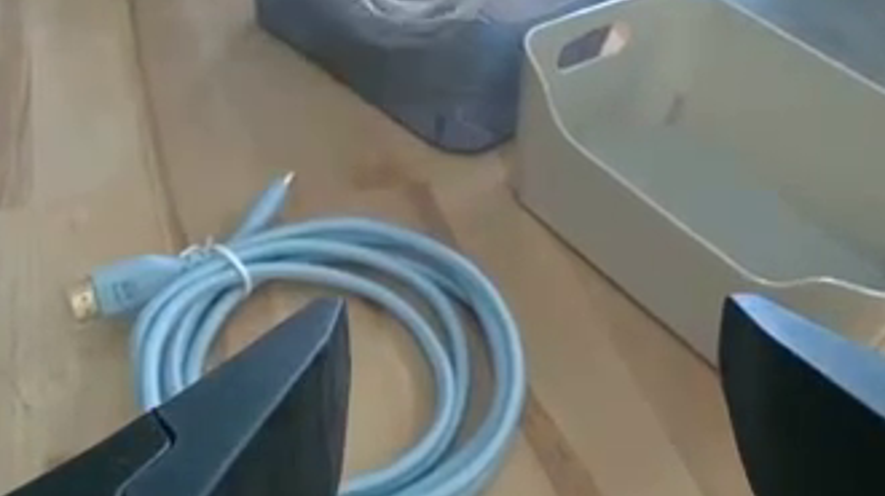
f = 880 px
> Gripper needs to go left or right to reach the translucent grey bin at pixel (422,57)?
(1) right (2) left
(2)
